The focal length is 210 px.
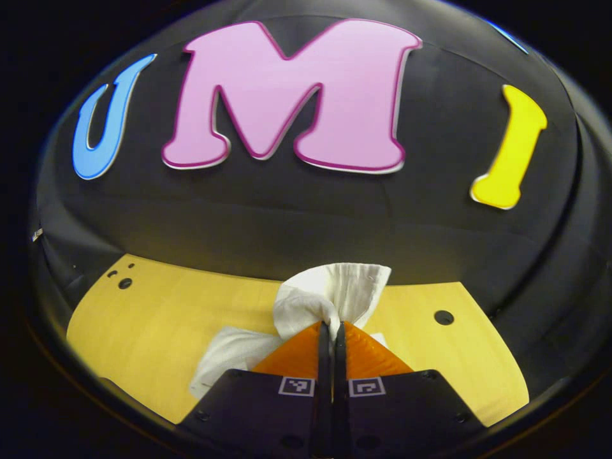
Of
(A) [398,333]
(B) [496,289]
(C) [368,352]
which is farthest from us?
(B) [496,289]

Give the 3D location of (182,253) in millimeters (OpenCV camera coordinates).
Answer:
(-284, 58, 402)

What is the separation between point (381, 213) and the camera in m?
0.291

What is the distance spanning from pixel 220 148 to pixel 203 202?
10.5cm

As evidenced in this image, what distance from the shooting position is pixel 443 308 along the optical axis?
1.174 feet

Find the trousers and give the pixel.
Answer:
[334, 296]

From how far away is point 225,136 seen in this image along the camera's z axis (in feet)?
0.754

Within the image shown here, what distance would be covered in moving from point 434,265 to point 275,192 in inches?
14.10

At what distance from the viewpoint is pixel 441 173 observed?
23.7 cm

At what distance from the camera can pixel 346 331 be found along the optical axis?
0.387 ft

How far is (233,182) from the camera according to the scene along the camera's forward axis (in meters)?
0.274

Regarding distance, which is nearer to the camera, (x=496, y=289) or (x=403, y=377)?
(x=403, y=377)

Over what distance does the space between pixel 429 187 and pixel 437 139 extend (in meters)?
0.084

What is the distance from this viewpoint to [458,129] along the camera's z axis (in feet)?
0.621

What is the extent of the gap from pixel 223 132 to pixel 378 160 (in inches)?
8.27

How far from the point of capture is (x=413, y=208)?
0.915 feet

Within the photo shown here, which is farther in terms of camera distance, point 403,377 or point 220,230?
point 220,230

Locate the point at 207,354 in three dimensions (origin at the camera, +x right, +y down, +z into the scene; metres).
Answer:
(-0.180, 0.236, 0.257)
